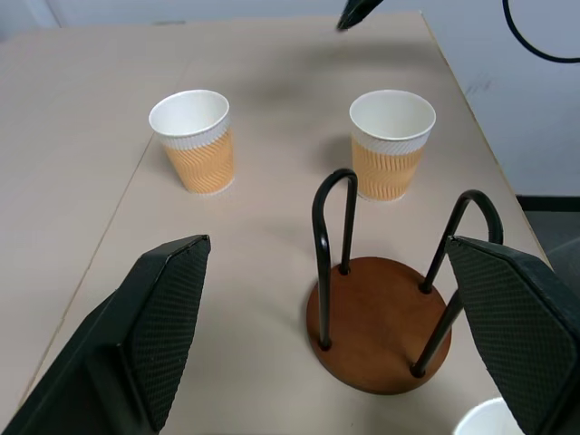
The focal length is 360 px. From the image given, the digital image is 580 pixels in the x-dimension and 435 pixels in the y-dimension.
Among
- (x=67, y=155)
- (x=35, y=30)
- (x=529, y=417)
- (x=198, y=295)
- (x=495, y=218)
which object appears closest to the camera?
(x=529, y=417)

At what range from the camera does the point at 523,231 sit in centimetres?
31.2

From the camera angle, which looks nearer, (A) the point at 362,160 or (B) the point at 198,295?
(B) the point at 198,295

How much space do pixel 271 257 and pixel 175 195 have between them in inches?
5.22

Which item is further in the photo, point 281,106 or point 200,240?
point 281,106

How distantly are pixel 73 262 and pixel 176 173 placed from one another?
135 mm

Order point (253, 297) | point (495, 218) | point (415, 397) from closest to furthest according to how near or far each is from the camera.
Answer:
point (495, 218) < point (415, 397) < point (253, 297)

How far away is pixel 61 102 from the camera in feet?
1.689

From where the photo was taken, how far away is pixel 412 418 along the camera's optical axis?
0.226 meters

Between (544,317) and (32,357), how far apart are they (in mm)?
328

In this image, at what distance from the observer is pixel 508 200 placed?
33.7 cm

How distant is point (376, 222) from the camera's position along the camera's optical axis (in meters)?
0.333

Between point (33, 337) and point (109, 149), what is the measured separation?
0.234m

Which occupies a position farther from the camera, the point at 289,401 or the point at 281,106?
the point at 281,106

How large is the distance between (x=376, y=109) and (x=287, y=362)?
23.2cm

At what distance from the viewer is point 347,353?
24.8cm

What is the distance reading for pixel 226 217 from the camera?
0.347 metres

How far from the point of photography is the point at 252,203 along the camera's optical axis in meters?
0.357

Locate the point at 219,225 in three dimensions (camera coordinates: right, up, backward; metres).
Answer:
(-0.066, -0.005, -0.342)

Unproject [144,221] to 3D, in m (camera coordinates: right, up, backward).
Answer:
(-0.142, -0.002, -0.351)

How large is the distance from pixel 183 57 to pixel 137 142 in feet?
0.743

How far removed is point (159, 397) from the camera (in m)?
0.070

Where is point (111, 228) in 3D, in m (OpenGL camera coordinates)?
(-0.174, -0.009, -0.348)
